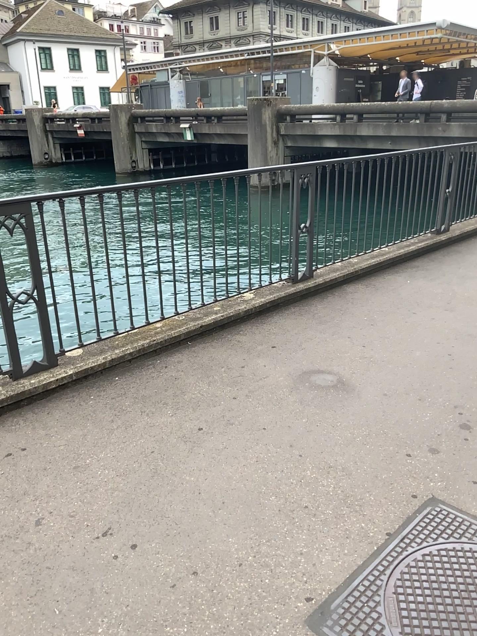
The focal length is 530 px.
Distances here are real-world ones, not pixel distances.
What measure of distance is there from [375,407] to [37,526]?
70.1 inches

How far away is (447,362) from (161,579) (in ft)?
7.65

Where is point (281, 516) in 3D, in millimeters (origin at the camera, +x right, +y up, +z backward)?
(175, -831, -2137)

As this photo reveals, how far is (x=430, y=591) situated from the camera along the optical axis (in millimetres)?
1789

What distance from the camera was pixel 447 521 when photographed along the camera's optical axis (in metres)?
2.07

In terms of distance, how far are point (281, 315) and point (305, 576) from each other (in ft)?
8.45

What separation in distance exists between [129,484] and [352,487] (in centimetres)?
98

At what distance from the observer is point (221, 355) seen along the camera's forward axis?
3576 mm

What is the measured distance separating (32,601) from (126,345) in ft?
6.39

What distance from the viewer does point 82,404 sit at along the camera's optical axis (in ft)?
9.82

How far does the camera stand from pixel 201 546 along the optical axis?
6.54ft

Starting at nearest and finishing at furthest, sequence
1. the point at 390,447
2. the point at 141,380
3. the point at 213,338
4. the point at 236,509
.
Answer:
the point at 236,509 → the point at 390,447 → the point at 141,380 → the point at 213,338

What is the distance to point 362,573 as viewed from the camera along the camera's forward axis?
1854 mm

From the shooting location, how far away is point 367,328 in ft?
13.1

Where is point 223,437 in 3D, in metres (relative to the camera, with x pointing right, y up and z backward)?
(-0.07, -0.64, -2.66)

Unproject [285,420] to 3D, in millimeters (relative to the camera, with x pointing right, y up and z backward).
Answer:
(256, -578, -2811)

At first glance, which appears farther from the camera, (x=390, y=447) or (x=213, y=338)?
(x=213, y=338)

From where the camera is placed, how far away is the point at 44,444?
2627 mm

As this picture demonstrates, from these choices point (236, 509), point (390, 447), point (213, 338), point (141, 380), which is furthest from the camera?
point (213, 338)

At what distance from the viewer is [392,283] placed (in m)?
4.95

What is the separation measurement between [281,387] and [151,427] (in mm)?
816

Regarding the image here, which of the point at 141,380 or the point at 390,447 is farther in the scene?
the point at 141,380
